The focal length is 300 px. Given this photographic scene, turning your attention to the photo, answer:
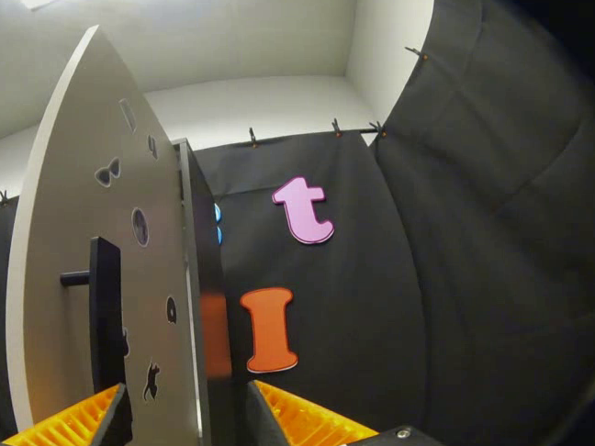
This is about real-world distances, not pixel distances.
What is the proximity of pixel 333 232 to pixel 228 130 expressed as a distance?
129.8 cm

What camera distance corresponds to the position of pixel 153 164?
1.286 ft

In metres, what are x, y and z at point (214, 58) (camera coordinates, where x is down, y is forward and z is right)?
(-1.454, 1.898, -0.487)

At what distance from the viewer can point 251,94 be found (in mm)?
2102

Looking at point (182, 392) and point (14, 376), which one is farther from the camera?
point (182, 392)

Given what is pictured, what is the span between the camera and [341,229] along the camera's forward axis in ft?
3.413

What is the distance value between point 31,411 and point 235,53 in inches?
95.44

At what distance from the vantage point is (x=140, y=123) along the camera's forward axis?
1.165 feet

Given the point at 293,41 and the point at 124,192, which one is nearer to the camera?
the point at 124,192

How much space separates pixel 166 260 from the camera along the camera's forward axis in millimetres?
372

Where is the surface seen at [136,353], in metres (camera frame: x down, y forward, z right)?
(0.136, 0.212, -0.138)

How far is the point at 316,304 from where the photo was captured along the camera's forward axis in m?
0.935

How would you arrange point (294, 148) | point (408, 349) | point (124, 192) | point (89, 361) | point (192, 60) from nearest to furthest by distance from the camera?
point (89, 361), point (124, 192), point (408, 349), point (294, 148), point (192, 60)

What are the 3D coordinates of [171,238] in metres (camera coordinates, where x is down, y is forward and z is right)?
(0.025, 0.422, -0.193)

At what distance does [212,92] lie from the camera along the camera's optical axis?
6.897 feet

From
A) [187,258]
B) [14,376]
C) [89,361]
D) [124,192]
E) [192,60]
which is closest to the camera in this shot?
[14,376]

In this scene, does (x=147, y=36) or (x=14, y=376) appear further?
(x=147, y=36)

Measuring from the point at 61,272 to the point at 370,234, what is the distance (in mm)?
989

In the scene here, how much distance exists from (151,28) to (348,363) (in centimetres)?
236.0

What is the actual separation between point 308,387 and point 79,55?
41.19 inches

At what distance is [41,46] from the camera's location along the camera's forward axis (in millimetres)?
1118

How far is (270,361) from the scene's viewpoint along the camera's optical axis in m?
0.849

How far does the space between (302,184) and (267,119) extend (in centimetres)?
111.0
